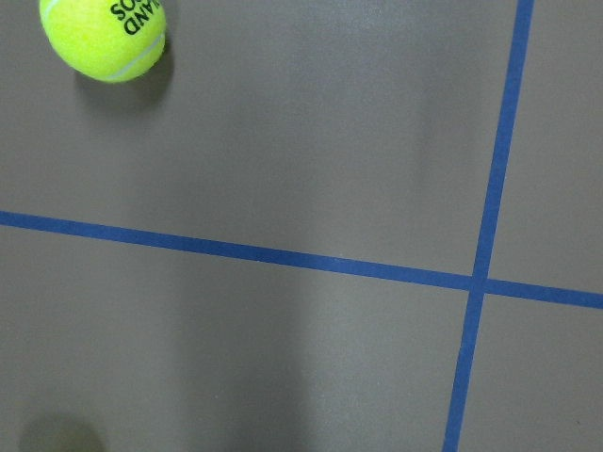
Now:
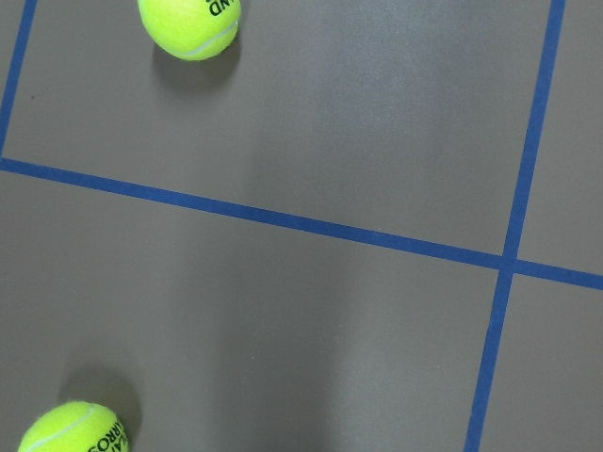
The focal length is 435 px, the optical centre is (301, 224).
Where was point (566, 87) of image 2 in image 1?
[538, 86]
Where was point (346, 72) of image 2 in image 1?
[294, 81]
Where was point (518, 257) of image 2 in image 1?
[489, 276]
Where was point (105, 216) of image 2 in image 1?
[42, 257]
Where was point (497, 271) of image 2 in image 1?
[467, 292]
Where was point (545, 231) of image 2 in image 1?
[518, 247]
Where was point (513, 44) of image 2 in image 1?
[479, 40]
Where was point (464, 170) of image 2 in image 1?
[428, 186]
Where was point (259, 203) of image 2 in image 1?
[209, 234]
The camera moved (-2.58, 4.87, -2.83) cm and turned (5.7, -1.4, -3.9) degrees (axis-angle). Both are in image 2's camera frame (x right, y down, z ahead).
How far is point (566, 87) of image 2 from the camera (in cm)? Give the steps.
Same point in image 1: (538, 86)
Lens distortion: small
With the camera's turn undone = (538, 86) rotated by (-5.7, 1.4, 3.9) degrees = (553, 147)
Parallax in y = 147 - 87 = 60 px
Pixels from centre = 147 - 224 = -77 px
Depth = (focal length * move down - pixels from centre * move ahead) / parallax = (435 * 4.87 - (-77) * (-2.83)) / 60 = (2118.45 - 217.91) / 60 = 1900.54 / 60 = 31.7 cm
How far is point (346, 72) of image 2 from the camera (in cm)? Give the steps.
Same point in image 1: (294, 81)
Lens distortion: small
With the camera's turn undone = (294, 81) rotated by (-5.7, 1.4, 3.9) degrees = (313, 128)
Parallax in y = 128 - 72 = 56 px
Pixels from centre = 128 - 224 = -96 px
Depth = (focal length * move down - pixels from centre * move ahead) / parallax = (435 * 4.87 - (-96) * (-2.83)) / 56 = (2118.45 - 271.68) / 56 = 1846.77 / 56 = 33.0 cm
